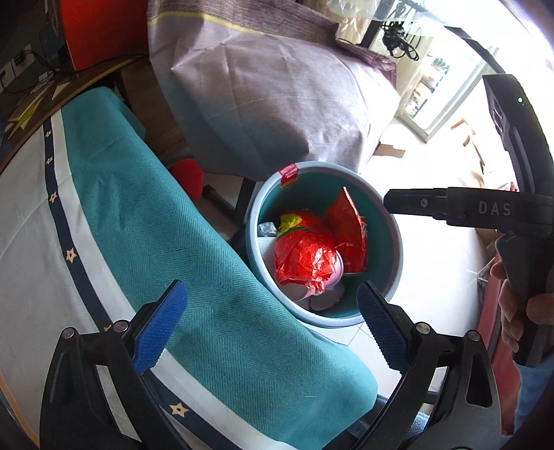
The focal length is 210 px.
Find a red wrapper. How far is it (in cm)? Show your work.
Position in the image: (304, 244)
Endpoints: (274, 252), (336, 252)
Size in pixels = 336 - 274 = 62 px
Real size: about 7.6 cm
Depth = focal length * real size / size in pixels = 210 * 7.6 / 62 = 25.7 cm
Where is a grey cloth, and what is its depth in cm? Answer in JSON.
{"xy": [260, 86], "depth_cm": 29.6}
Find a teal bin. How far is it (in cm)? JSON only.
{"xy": [320, 181], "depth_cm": 33.4}
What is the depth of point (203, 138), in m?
0.412
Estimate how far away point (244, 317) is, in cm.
16.1
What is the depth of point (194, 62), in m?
0.304
